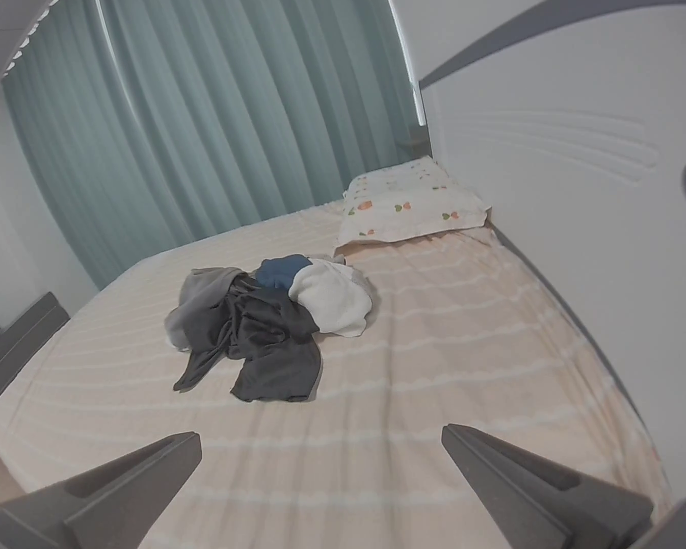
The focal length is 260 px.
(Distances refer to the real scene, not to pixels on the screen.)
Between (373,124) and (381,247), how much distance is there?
42.53 inches

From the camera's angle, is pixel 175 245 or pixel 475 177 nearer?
pixel 475 177

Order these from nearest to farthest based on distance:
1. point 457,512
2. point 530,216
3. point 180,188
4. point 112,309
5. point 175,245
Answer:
point 457,512
point 530,216
point 112,309
point 180,188
point 175,245

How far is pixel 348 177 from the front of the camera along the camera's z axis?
159.2cm

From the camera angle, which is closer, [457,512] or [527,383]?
[457,512]

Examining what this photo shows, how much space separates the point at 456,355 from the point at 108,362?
2.916 ft

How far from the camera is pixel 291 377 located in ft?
1.28

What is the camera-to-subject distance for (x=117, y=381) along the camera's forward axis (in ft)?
1.59

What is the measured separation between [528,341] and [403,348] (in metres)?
0.20

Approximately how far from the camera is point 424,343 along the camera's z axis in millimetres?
405

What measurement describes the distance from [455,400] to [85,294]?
335.7 cm

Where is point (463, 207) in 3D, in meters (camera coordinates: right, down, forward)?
(0.321, -0.181, 0.677)

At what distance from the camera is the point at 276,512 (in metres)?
0.22

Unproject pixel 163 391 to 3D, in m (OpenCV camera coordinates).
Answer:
(-0.367, 0.236, 0.433)

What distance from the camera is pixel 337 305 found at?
0.46m

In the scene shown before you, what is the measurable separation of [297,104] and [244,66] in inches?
15.53

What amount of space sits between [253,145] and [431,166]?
107.3 cm

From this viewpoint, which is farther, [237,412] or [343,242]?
[343,242]

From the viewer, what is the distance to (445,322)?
1.421 ft

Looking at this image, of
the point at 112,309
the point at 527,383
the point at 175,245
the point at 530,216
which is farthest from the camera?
the point at 175,245

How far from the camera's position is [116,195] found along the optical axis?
164.7cm

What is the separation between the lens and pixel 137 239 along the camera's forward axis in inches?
73.05

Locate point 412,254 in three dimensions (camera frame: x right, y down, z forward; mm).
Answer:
(173, -52, 655)
